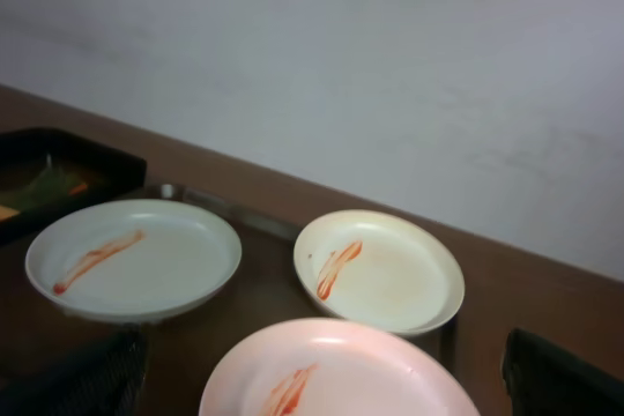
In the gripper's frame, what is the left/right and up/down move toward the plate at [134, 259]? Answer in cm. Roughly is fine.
left by 19 centimeters, down by 14 centimeters

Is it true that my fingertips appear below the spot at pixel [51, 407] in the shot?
no

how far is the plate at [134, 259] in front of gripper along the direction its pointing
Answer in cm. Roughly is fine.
approx. 25 centimeters

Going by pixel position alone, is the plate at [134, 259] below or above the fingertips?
above

